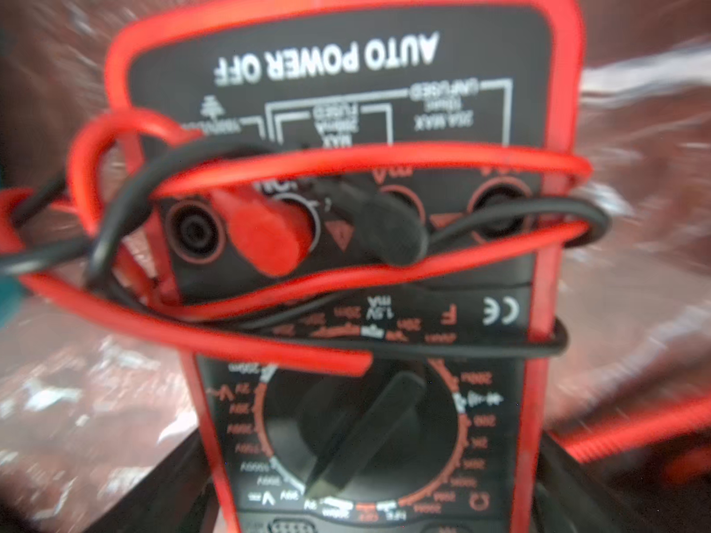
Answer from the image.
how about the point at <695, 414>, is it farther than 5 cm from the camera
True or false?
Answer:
True
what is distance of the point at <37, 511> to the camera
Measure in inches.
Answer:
Depth: 6.3 in.
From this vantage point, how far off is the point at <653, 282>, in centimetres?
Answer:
Somewhere near 10.5 cm.
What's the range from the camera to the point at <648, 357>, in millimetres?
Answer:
114 mm from the camera.
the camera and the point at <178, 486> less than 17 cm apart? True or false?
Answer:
True
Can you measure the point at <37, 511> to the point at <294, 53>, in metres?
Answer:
Straight line: 0.239 m.
